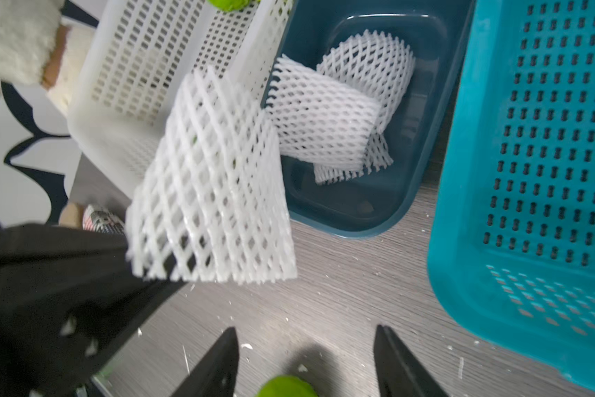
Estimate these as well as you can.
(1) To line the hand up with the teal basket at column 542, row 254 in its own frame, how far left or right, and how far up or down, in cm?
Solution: right: 18.3 and down: 2.9
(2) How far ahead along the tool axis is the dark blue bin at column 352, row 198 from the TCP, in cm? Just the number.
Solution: 16.9
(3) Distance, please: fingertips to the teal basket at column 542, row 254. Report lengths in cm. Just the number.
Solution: 20.5
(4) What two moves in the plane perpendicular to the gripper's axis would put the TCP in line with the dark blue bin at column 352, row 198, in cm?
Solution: right: 4.2 and down: 2.1
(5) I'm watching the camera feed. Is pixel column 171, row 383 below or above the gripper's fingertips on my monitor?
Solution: below
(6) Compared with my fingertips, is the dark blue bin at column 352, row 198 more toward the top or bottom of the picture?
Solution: top
